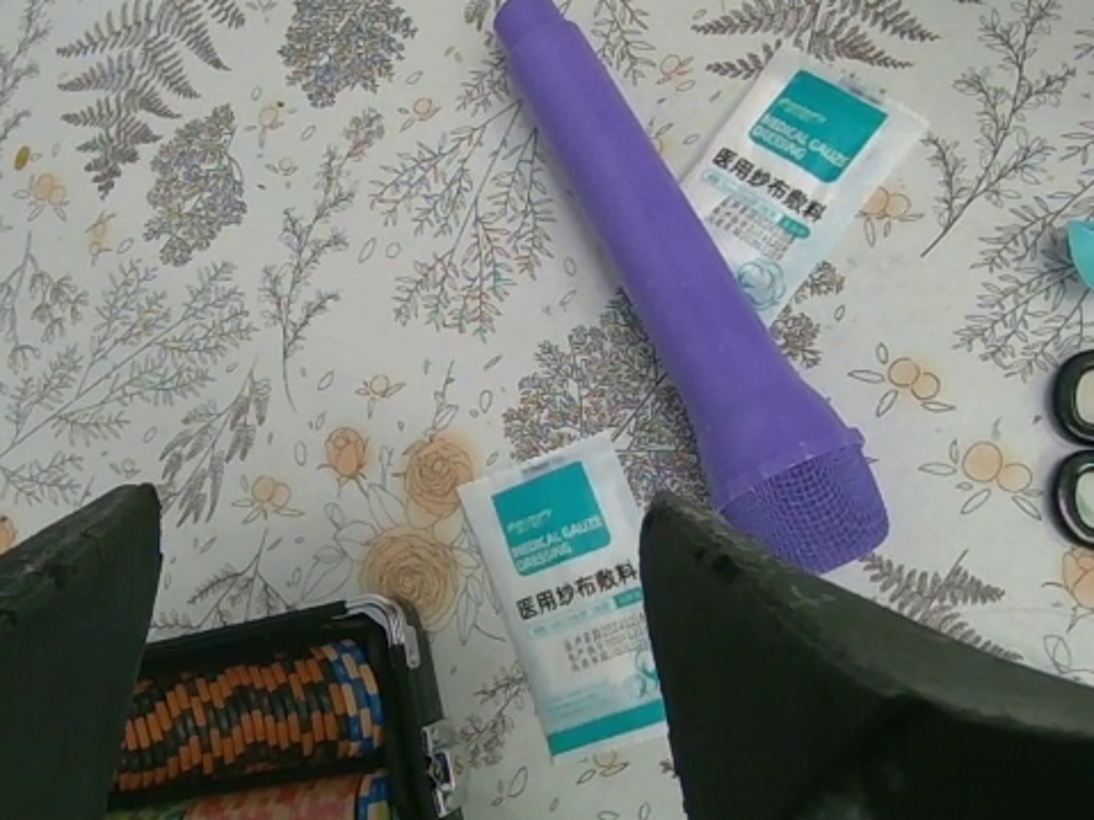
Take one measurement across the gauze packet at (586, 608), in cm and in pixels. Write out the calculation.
Actual size: about 9.8 cm
Opposite edges: (533, 460), (630, 731)
Size in the image = sqrt((630 - 533)^2 + (731 - 460)^2) = 288 px
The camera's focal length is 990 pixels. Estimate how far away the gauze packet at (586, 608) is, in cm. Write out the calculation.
Distance = focal length * actual size / size in the image = 990 * 9.8 / 288 = 33.7 cm
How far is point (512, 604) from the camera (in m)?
0.352
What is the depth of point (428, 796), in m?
0.314
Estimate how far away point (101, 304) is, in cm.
44.5
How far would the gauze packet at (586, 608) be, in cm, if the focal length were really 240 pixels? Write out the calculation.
Distance = focal length * actual size / size in the image = 240 * 9.8 / 288 = 8.2 cm
